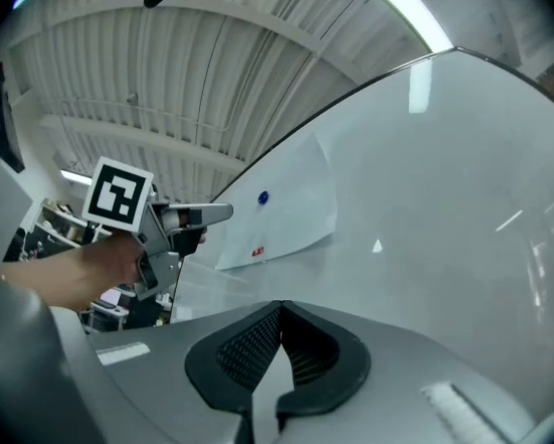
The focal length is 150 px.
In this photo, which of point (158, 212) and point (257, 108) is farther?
point (257, 108)

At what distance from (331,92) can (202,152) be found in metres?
1.535

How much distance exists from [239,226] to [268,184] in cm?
11.5

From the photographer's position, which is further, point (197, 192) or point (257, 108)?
point (197, 192)

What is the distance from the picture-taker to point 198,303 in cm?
36.0

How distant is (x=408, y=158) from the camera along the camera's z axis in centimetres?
12.9

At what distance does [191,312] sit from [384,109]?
0.646 m

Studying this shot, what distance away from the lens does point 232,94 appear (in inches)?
45.10

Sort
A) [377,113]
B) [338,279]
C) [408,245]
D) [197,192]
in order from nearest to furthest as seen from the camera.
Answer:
[408,245] < [338,279] < [377,113] < [197,192]

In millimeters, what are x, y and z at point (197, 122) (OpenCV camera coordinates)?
(-860, -1083, 1379)

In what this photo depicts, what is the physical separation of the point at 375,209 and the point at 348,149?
111 mm

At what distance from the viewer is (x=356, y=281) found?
0.414ft

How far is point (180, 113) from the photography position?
128.4 centimetres

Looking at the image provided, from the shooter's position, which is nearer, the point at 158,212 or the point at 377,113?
the point at 158,212

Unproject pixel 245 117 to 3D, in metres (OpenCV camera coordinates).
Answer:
(-0.317, -1.060, 1.357)

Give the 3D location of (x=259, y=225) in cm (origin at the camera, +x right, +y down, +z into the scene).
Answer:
(-3.2, 0.6, 28.2)

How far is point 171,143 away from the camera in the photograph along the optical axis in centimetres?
152.9

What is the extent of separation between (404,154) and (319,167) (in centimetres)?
12.3

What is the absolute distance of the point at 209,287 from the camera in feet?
1.123

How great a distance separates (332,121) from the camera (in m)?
0.254

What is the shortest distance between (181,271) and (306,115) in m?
1.632

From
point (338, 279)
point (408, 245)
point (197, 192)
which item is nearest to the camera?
point (408, 245)

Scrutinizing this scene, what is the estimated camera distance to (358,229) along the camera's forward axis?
0.146 meters
